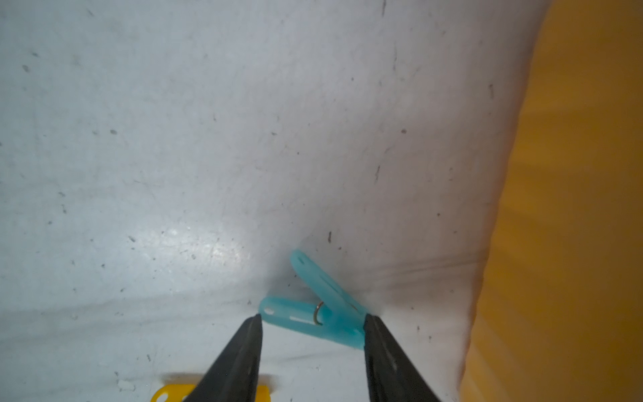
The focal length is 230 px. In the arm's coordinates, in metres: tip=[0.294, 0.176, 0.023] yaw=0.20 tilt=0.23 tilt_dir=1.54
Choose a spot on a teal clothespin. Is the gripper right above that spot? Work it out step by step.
Teal clothespin: pixel (334, 299)
Going straight down, the gripper lands at: (314, 315)
Offset right in the image ≈ 0.009 m
Offset up in the image ≈ 0.007 m
Image right, in the arm's axes = (cos(yaw), sin(yaw)) = (cos(0.20), sin(0.20)) = (0.980, 0.199)
Image up, in the arm's axes = (-sin(yaw), cos(yaw)) = (-0.199, 0.980)
Move = offset right * image right + offset up * image up = 0.009 * (0.980, 0.199) + 0.007 * (-0.199, 0.980) = (0.007, 0.009) m
New position = tip + move = (0.294, 0.176) + (0.007, 0.009) = (0.301, 0.185) m
Length of the move = sqrt(0.007^2 + 0.009^2) = 0.011 m
Lined up (within 0.02 m)? 0.011 < 0.02, so yes
